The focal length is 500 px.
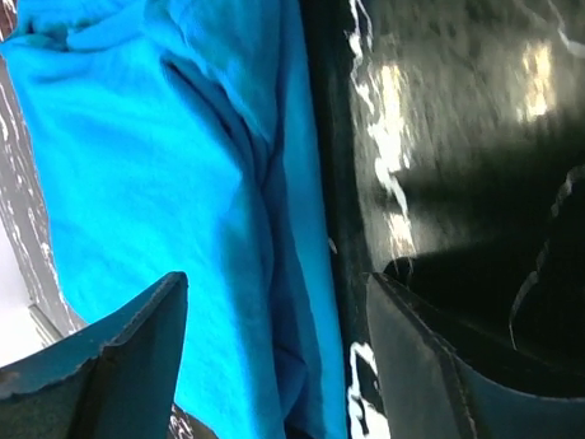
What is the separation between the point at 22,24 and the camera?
0.286 metres

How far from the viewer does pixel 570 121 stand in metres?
0.096

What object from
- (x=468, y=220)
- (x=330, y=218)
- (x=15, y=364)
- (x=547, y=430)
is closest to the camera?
(x=547, y=430)

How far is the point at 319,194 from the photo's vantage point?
15.2 centimetres

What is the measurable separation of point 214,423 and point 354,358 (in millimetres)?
68

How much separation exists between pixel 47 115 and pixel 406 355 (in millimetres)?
217

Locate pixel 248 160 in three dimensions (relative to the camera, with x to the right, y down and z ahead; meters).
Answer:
(-0.013, -0.017, 0.143)

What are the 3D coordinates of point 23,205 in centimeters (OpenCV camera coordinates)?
(-30.5, -1.6, 55.5)

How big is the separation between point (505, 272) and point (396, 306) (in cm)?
2.7

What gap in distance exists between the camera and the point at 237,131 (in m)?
0.139

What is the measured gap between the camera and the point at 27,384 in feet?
0.219

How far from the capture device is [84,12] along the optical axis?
0.729ft

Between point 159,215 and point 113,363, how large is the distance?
0.344 feet

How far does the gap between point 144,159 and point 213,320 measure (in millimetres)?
65

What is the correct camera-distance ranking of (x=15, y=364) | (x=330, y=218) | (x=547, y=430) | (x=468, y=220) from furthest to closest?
1. (x=330, y=218)
2. (x=468, y=220)
3. (x=15, y=364)
4. (x=547, y=430)

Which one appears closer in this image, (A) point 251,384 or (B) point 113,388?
(B) point 113,388

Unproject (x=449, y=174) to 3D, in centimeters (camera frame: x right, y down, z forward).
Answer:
(3.8, -1.1, 12.0)

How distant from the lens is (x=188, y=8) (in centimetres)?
11.9

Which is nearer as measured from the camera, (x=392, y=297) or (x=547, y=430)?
(x=547, y=430)

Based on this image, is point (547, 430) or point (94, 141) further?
point (94, 141)

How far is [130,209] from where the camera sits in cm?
20.6

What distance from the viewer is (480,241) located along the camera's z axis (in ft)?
0.395

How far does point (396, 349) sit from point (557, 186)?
1.97 inches
